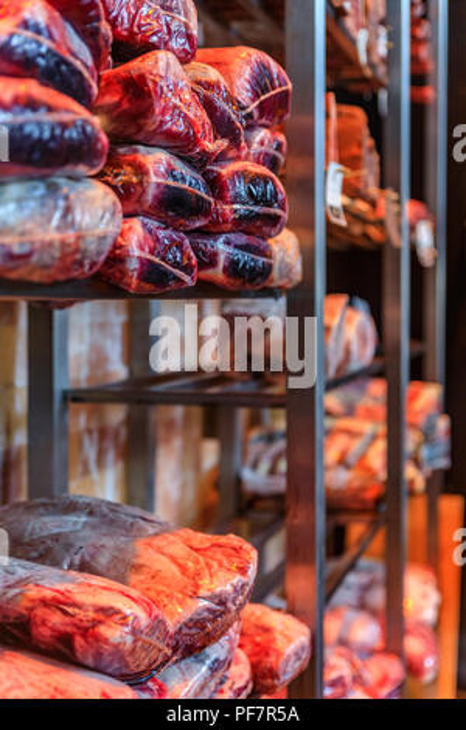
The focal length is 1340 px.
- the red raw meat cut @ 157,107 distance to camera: 6.4 ft.
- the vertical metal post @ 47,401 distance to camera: 8.9 ft.
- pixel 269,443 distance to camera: 12.1 ft.
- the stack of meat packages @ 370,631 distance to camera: 11.9 ft.
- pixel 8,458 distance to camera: 8.7 ft.
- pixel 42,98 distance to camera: 5.6 ft.
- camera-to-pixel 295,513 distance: 8.7 ft.
